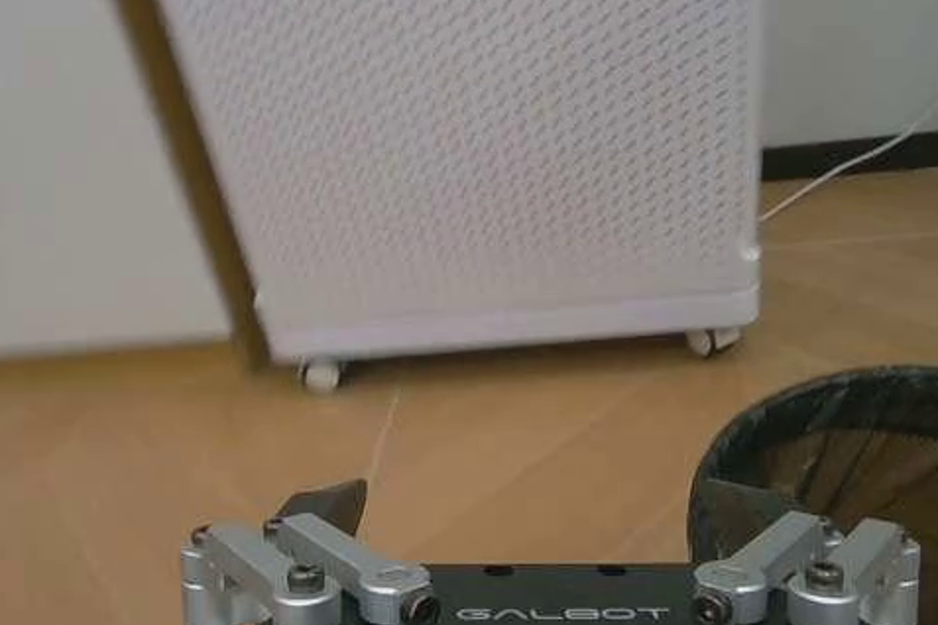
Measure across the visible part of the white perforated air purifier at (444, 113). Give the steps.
True size: about 53.8 cm
Opposite edges: (197, 113), (758, 113)
Apparent size = 758 - 197 = 561 px
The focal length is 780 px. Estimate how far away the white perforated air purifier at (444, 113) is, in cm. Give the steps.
Distance from the camera = focal length * true size / apparent size = 780 * 53.8 / 561 = 74.8 cm
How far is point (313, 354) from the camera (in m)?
0.891
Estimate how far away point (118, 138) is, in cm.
80.1
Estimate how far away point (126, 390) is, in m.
1.002
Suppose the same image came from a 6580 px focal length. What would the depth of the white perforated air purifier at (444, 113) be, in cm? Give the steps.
Distance from the camera = focal length * true size / apparent size = 6580 * 53.8 / 561 = 631.0 cm
